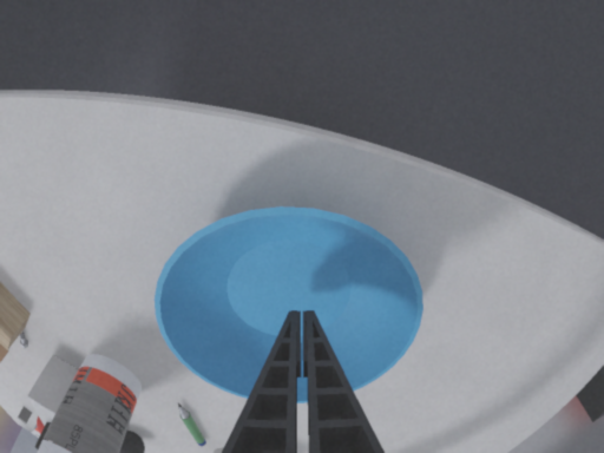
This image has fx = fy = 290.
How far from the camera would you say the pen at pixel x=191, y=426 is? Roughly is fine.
It's about 23 cm away.

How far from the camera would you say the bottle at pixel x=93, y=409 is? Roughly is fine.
It's about 15 cm away.

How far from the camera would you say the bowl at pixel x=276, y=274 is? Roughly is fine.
It's about 15 cm away.

